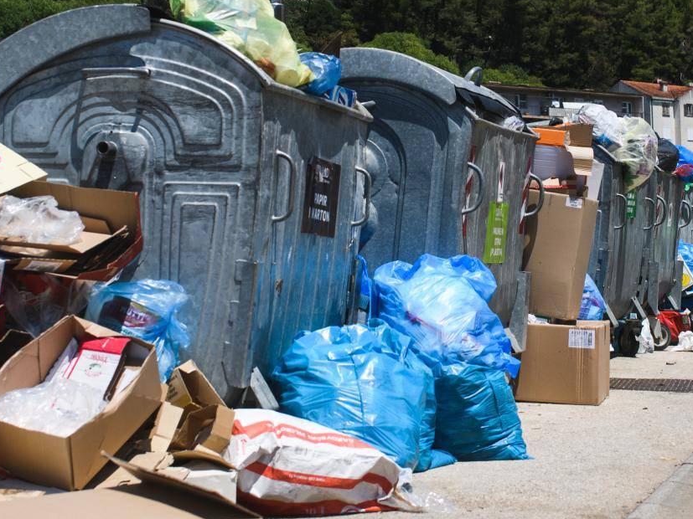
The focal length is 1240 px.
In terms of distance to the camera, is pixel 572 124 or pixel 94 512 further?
pixel 572 124

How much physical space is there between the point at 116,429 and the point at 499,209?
3.89 meters

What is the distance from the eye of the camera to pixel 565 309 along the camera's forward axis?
818cm

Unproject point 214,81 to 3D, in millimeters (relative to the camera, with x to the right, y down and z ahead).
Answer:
(-561, -760, 5258)

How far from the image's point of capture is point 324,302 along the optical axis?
19.7 ft

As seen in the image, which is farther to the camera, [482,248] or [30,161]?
[482,248]

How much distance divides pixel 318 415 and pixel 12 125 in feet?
6.63

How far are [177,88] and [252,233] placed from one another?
28.3 inches

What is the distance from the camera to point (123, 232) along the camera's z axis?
5.09 m

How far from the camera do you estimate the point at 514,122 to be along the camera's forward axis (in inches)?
319

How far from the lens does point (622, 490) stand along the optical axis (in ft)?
16.6

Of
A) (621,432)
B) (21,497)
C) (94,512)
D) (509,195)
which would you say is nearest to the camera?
(94,512)

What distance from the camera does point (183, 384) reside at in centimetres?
483

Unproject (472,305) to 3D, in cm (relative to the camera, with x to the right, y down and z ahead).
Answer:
(59, 22, 590)

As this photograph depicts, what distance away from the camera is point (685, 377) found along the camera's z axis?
8847mm

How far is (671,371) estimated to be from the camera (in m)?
9.24

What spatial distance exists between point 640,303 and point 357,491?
706 cm

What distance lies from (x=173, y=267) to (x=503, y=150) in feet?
9.93

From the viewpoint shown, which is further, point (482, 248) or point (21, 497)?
point (482, 248)

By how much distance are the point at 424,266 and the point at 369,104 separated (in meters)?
1.00

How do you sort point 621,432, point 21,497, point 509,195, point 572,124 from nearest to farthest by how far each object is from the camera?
point 21,497 → point 621,432 → point 509,195 → point 572,124

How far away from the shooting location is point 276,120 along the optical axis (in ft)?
17.5

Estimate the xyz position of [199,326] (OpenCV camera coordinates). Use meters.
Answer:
(-0.63, 0.28, 5.25)
